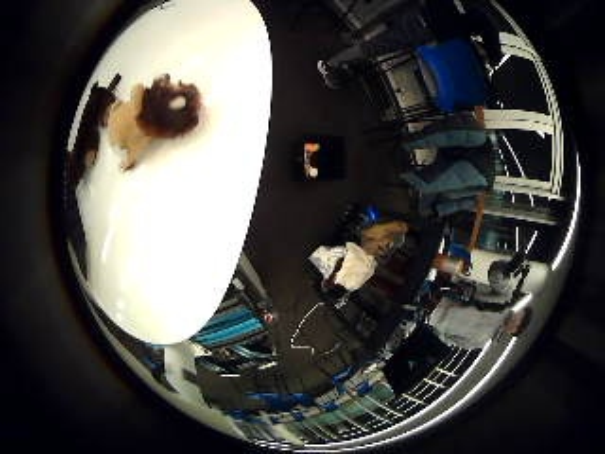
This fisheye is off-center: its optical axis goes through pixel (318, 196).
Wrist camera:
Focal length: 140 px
Estimate the distance from the camera to pixel x=258, y=214. Tell me briefly.
Pixel x=258, y=214 is at a depth of 89.0 centimetres.

If you measured from the camera, how much farther would pixel x=322, y=80 be than pixel x=218, y=267? Answer in a sentence.
Pixel x=322, y=80 is farther from the camera than pixel x=218, y=267 by 89.1 centimetres.

Please report the distance between the lens and pixel x=303, y=178. Answer in a sentence.
Seen from the camera, pixel x=303, y=178 lies at a depth of 103.1 centimetres.

